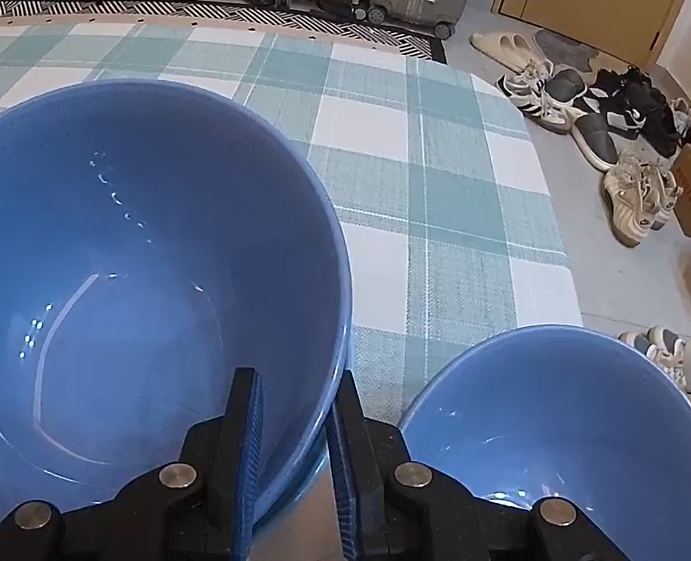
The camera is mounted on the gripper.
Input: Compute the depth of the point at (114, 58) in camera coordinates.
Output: The estimated depth of the point at (114, 58) from the camera is 0.441 meters.
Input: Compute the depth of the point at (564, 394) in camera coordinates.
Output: The estimated depth of the point at (564, 394) from the camera is 0.222 meters.
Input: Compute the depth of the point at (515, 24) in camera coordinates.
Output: The estimated depth of the point at (515, 24) from the camera is 2.099 meters.
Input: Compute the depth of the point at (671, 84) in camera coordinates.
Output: The estimated depth of the point at (671, 84) from the camera is 2.115 meters.
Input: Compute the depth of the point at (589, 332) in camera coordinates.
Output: The estimated depth of the point at (589, 332) from the camera is 0.209 meters.
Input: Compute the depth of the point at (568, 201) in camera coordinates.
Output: The estimated depth of the point at (568, 201) from the camera is 1.297 meters.
